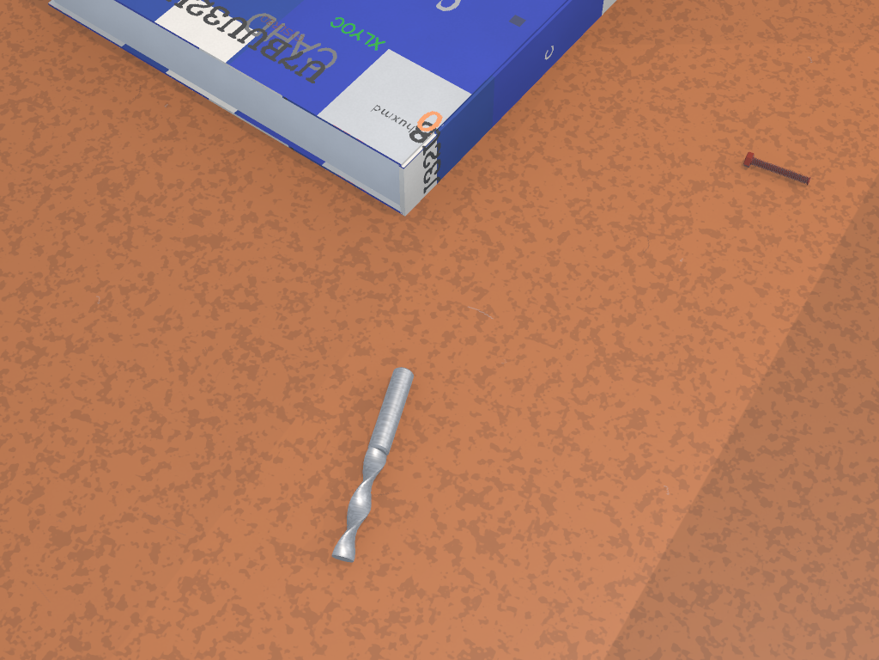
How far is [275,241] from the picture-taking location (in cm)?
46.6

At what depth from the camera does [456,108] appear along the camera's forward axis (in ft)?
1.52

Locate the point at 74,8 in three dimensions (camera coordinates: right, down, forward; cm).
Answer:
(-13.5, -11.9, 52.2)

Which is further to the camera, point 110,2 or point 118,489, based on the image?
point 110,2

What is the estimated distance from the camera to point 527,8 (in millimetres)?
491

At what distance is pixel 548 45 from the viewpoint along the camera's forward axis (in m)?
0.50

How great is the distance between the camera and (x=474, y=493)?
413mm

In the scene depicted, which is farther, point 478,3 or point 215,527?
point 478,3

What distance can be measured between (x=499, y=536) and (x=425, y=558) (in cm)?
2.2

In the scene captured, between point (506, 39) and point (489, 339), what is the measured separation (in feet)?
0.36

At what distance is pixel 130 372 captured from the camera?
1.432 feet

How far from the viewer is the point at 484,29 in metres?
0.48

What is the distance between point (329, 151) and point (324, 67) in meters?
0.03

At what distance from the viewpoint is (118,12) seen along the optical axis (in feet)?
1.65

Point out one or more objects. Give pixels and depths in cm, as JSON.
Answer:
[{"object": "bolt", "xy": [774, 168], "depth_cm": 48.0}]

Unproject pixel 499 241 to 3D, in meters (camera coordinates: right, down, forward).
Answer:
(0.020, -0.029, 0.466)

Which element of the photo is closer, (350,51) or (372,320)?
(372,320)
